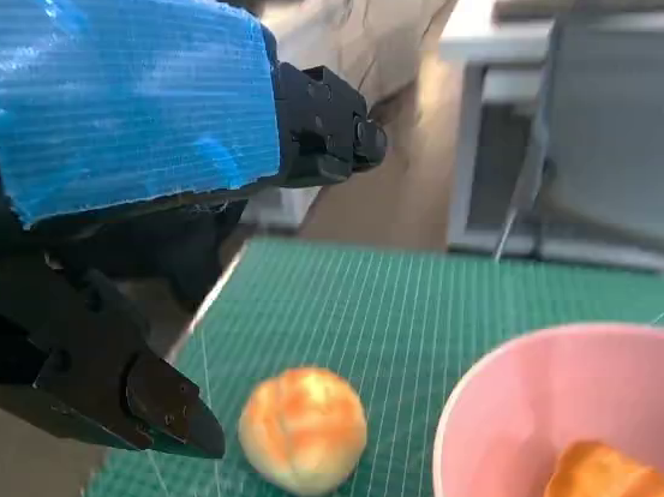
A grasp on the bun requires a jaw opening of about 75 millimeters.
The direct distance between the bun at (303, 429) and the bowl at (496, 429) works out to 103 millimeters.
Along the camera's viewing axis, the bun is 270 millimeters out.
